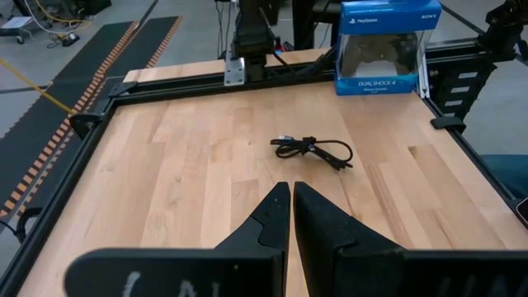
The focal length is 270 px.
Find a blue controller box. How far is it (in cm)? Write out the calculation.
Position in the image: (388, 27)
Edges: (338, 47), (424, 47)
Size in the image = 424 - 338 = 86 px
Physical size ≈ 17.3 cm
Distance from the camera = focal length × physical size / size in the image = 270 × 17.3 / 86 = 54.3 cm
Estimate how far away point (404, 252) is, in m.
0.04
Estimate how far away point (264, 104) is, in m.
0.62
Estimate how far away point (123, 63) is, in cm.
267.5
